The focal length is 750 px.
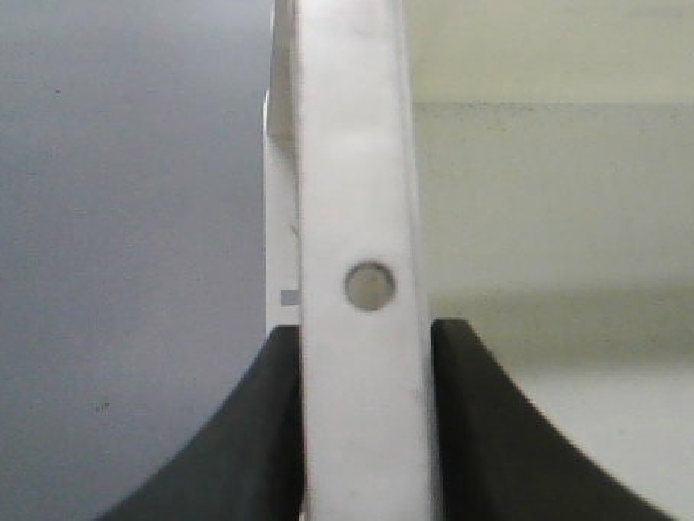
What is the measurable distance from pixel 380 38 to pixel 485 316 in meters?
0.22

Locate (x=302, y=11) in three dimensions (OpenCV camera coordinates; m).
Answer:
(-0.007, -0.037, 0.109)

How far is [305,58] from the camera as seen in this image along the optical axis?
106mm

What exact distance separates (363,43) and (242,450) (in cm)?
5.9

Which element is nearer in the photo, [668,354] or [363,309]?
[363,309]

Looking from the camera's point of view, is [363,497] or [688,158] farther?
[688,158]

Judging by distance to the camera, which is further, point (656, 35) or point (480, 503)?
point (656, 35)

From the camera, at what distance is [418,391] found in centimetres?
9.3

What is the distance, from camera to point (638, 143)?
13.87 inches

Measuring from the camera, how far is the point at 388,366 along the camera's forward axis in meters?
0.09

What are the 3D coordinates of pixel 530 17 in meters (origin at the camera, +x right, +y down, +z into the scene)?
(0.069, -0.092, 0.277)

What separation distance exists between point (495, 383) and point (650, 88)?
294mm

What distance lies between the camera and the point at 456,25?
27.6cm

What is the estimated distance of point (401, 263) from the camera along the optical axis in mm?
95

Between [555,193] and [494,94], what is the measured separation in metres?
0.05

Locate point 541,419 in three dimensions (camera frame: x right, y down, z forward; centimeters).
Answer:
(2.3, 1.9, 9.1)

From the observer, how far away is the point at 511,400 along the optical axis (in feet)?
0.31

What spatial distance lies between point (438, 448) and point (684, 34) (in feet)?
0.89

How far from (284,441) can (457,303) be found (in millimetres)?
232

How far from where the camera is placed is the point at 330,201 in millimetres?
98

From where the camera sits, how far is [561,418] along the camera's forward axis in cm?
30.4
